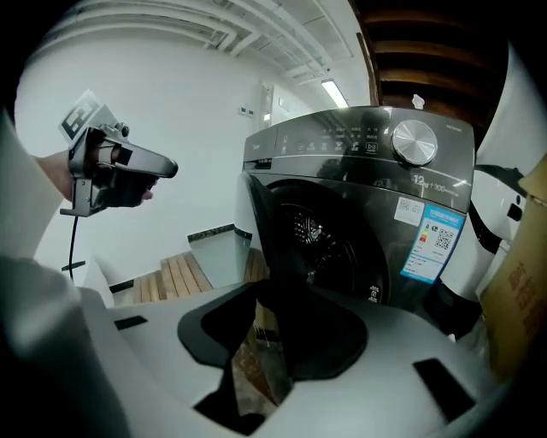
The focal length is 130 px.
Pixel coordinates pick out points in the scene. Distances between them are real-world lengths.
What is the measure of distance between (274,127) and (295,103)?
2.19 meters

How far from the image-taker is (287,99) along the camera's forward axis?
1.52 metres

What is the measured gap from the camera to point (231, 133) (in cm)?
126.6

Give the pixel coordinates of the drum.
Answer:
(321, 239)

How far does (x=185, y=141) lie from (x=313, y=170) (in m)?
1.36

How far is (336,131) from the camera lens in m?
0.18

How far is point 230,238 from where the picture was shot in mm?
1508

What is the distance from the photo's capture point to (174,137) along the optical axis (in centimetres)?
90.1

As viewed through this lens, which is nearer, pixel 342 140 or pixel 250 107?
pixel 342 140

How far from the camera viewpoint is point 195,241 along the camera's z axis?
1.34 meters

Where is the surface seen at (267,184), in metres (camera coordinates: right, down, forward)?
(-0.020, -0.097, 0.348)

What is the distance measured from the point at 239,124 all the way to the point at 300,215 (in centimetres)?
157.1

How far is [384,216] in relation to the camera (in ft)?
0.52

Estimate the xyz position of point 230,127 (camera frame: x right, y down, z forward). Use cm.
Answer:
(-49.4, -103.4, 123.4)

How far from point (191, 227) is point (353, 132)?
1533mm

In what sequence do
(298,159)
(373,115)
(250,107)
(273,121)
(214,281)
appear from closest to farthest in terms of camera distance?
1. (373,115)
2. (298,159)
3. (214,281)
4. (250,107)
5. (273,121)

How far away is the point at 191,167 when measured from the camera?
1105 mm

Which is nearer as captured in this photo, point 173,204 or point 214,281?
point 214,281
